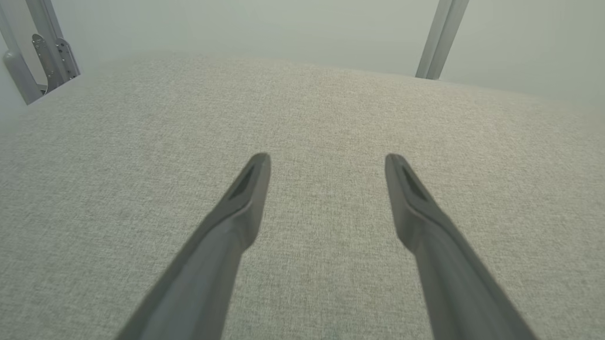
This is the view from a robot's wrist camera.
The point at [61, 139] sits 264 millimetres from the camera.
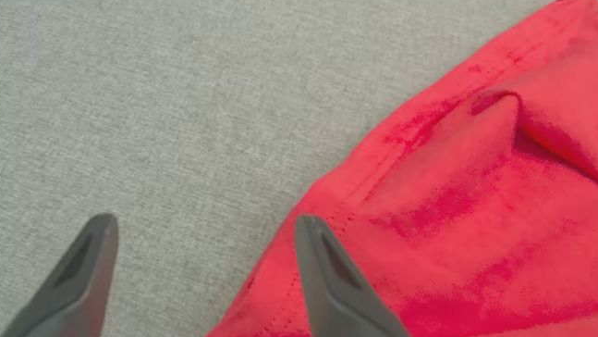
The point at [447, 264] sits 190 millimetres from the camera.
